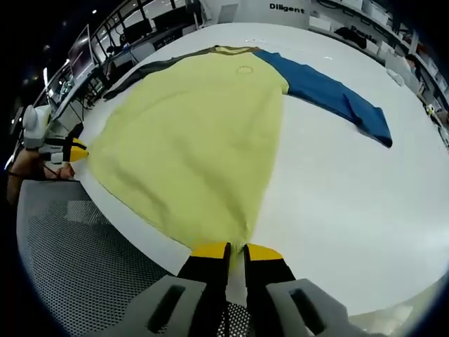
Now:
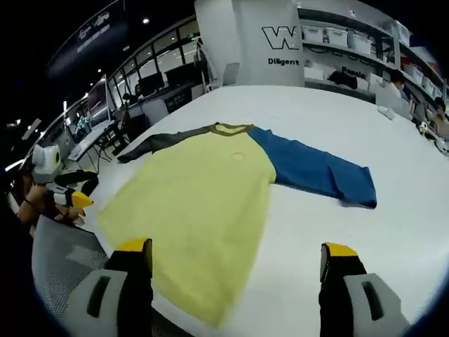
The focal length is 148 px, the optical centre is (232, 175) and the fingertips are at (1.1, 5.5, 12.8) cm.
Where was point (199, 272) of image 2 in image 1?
[201, 190]
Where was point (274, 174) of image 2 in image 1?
[287, 85]
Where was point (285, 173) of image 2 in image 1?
[298, 87]
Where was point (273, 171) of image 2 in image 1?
[285, 83]
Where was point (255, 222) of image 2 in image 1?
[270, 125]
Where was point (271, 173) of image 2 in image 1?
[284, 84]
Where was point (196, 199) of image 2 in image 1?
[196, 108]
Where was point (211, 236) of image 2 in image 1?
[218, 144]
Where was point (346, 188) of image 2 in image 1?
[363, 117]
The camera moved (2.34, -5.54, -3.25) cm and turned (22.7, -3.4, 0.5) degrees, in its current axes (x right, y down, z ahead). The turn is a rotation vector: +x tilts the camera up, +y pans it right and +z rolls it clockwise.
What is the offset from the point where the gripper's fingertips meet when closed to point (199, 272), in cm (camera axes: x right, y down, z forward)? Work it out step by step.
Match in image 1: (201, 190)
Lens distortion: too large to triangulate
Estimated depth ≈ 15.7 cm
Right of the camera ≈ -4.2 cm
Down from the camera ≈ 12.3 cm
Offset = (right, down, depth) - fingertips = (-4.2, 12.3, 15.7) - (1.1, 5.5, 12.8) = (-5.3, 6.8, 2.9) cm
Would the fingertips close on that exact spot? no
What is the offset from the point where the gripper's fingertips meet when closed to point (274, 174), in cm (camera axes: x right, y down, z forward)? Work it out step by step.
Match in image 1: (287, 85)
Lens distortion: too large to triangulate
Estimated depth ≈ 25.4 cm
Right of the camera ≈ 7.5 cm
Down from the camera ≈ -0.2 cm
Offset = (right, down, depth) - fingertips = (7.5, -0.2, 25.4) - (1.1, 5.5, 12.8) = (6.4, -5.7, 12.6) cm
Would the fingertips close on that exact spot? no
